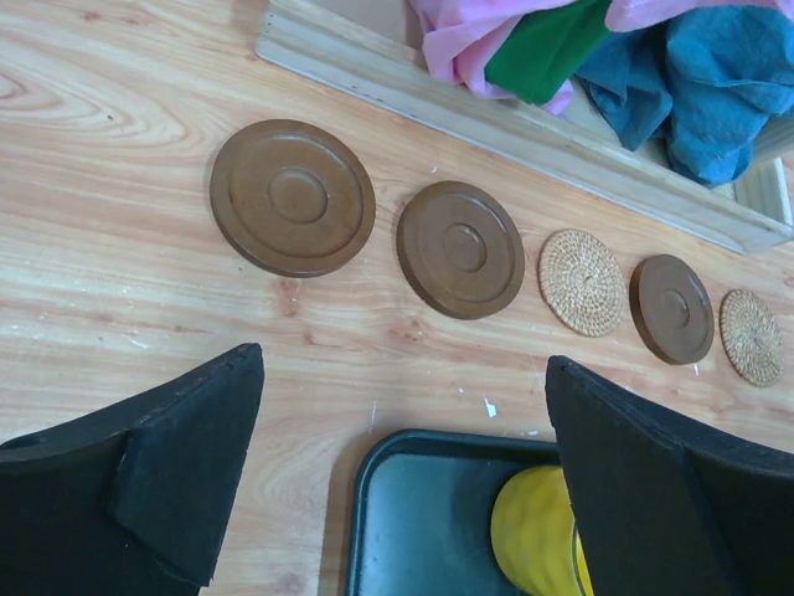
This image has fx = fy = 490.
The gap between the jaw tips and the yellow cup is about 202 millimetres.
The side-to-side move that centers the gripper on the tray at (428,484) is 16 millimetres to the right.
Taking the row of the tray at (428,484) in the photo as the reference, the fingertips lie above it.
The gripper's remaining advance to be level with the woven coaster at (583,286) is 204 millimetres.
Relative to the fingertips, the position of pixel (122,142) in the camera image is higher.
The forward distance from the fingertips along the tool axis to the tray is 32 millimetres.
